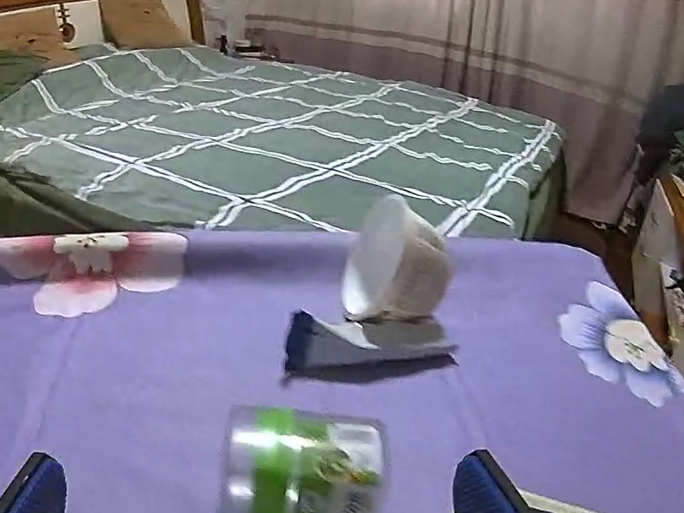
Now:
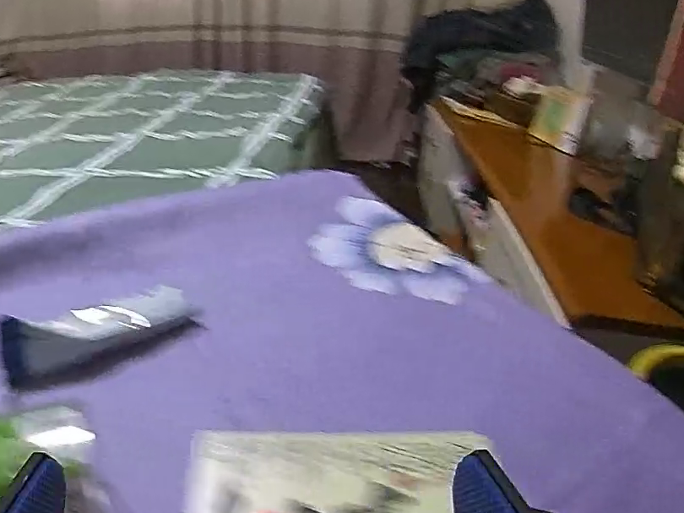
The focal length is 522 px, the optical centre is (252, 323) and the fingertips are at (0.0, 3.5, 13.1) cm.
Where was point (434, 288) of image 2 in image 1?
[646, 388]
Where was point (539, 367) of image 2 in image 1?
out of view
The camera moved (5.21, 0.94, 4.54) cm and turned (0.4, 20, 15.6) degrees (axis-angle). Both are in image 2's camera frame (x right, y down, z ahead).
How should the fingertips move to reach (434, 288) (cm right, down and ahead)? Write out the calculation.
Same point in image 1: (646, 388)
Lens distortion: too large to triangulate
Depth by eye ≈ 34.5 cm
Right of the camera ≈ 12.6 cm
Down from the camera ≈ -2.4 cm
Offset = (right, down, depth) − fingertips = (12.6, -2.4, 34.5) − (0.0, 3.5, 13.1) = (12.6, -5.9, 21.4) cm
If I closed now, would that point be between the fingertips? no
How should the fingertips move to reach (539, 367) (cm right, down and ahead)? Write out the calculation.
Same point in image 1: out of view, so can't triangulate
Depth by eye ≈ 27.6 cm
Right of the camera ≈ 17.1 cm
Down from the camera ≈ 2.6 cm
Offset = (right, down, depth) − fingertips = (17.1, 2.6, 27.6) − (0.0, 3.5, 13.1) = (17.1, -0.9, 14.5) cm
If I closed now, would that point be between the fingertips? no
